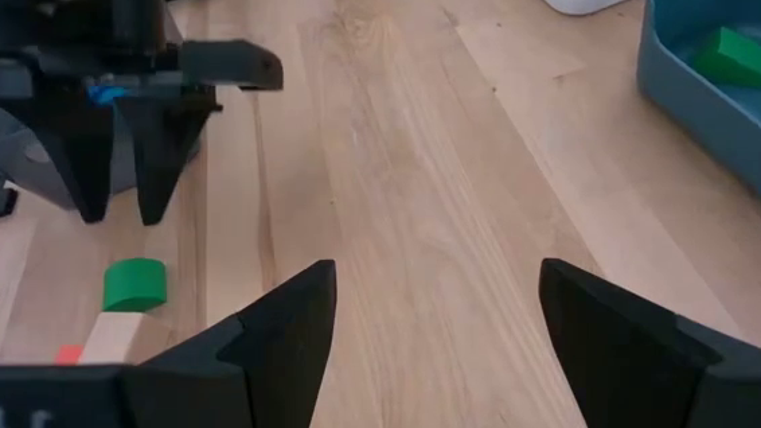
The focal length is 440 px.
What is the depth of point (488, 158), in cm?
30.3
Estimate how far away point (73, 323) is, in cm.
28.3
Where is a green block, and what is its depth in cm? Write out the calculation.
Location: (734, 62)
Edge pixels: (740, 85), (759, 46)
Apparent size = sqrt((759 - 740)^2 + (85 - 46)^2) = 43 px
Real size ≈ 2.7 cm
Depth = focal length * real size / apparent size = 440 * 2.7 / 43 = 27.6 cm
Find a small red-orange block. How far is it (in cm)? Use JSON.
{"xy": [67, 353], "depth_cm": 25.2}
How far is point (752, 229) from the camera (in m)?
0.243
